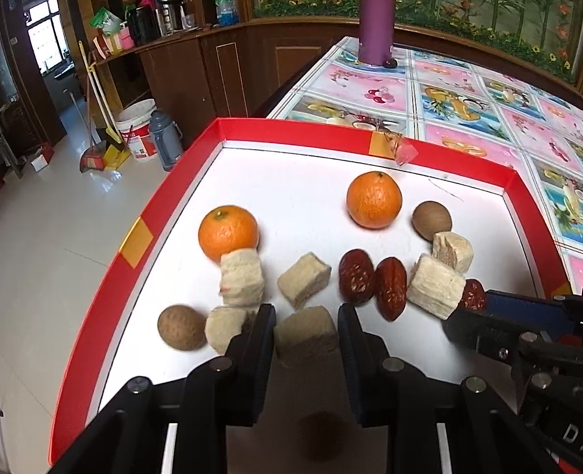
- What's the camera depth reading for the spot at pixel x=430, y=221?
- 0.148 meters
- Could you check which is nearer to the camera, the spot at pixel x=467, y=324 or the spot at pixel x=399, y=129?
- The spot at pixel x=467, y=324
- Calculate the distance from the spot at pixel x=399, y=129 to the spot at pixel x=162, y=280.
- 0.259 meters
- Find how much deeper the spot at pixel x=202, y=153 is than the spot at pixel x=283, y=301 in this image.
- 0.059 meters
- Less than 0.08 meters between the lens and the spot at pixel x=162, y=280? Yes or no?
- No
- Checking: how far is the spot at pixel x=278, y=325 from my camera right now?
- 0.106 meters
